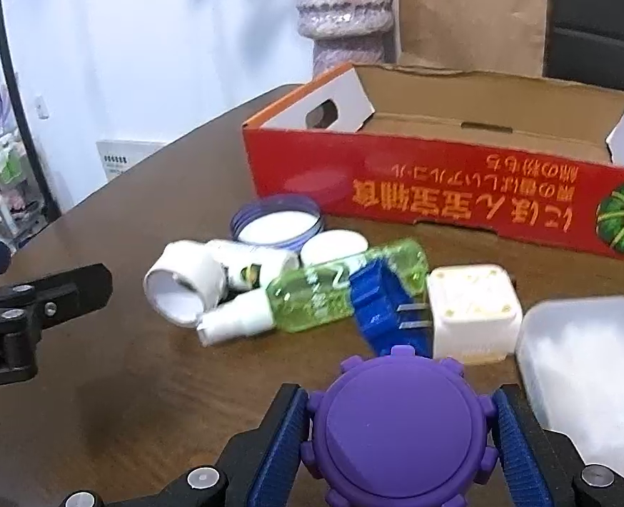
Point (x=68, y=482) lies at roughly 175 mm from the camera.
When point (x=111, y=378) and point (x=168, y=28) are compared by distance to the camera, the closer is point (x=111, y=378).
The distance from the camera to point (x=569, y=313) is 169 mm.
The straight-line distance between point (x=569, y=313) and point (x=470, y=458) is 110 mm.
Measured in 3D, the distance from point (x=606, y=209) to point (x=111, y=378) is 318 mm.
